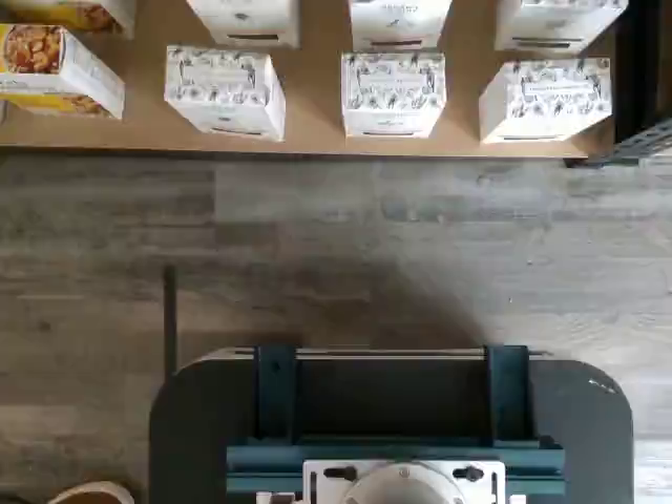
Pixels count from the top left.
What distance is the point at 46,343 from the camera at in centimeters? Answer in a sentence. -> The z-distance from the camera to the point at 46,343 is 101.4 centimetres.
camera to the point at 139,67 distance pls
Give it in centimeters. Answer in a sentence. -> Measured from the camera, the point at 139,67 is 94.5 centimetres away.
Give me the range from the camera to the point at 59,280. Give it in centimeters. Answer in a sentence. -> From the viewpoint of this photo, the point at 59,280 is 101.5 centimetres away.
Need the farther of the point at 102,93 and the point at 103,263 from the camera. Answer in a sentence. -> Between the point at 102,93 and the point at 103,263, the greater distance from the camera belongs to the point at 103,263.
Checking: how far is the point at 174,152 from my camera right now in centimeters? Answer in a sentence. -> The point at 174,152 has a depth from the camera of 101.3 centimetres.
